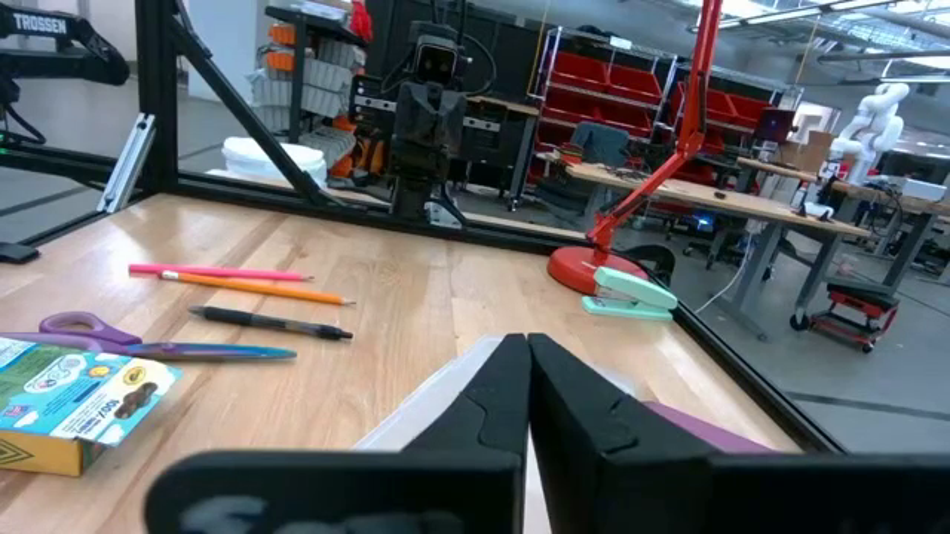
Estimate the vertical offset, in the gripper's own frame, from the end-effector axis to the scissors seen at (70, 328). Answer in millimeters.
Down by 114 millimeters
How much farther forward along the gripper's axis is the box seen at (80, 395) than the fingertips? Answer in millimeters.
132 millimeters
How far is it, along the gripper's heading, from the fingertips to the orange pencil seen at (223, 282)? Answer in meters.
0.341 meters
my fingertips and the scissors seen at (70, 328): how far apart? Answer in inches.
16.2 inches
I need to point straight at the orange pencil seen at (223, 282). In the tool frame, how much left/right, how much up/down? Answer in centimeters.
Left by 26.1 centimeters and down by 12.1 centimeters
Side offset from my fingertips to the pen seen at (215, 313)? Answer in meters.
Left by 0.237 meters
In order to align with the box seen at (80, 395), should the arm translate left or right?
Left
